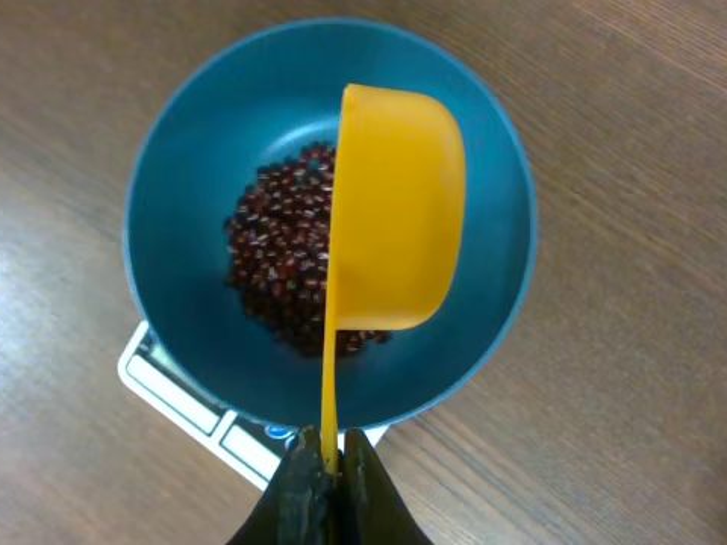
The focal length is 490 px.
[request] distance camera the beans seen at [282, 258]
Report lengths in cm. Answer in a sentence.
[reply] Its depth is about 25cm.
[request] how far away is the yellow scoop seen at [396, 205] from the camera in this shot
Report lengths in cm. Answer in a sentence.
[reply] I'd say 11cm.
[request] Depth reading at the bowl seen at [184, 182]? Report lengths in cm. Tell me briefly.
[reply] Maybe 23cm.
[request] Report the depth value at the spot at pixel [523, 40]. Report lengths in cm. Tell me briefly.
[reply] About 30cm.
[request] I need the actual distance from the bowl seen at [184, 182] to the spot at pixel [523, 40], not the on-screen one. Report lengths in cm. Tell me briefly.
[reply] Just about 22cm.
[request] What's the z-distance of the spot at pixel [626, 303] from the camera? Report lengths in cm. Tell me briefly.
[reply] Close to 29cm.
[request] The spot at pixel [617, 100] — depth? Report lengths in cm. Tell me briefly.
[reply] Approximately 29cm.
[request] What depth would a depth sensor at the camera report for the spot at pixel [243, 133]? Report lengths in cm. Tell me briefly.
[reply] 25cm.
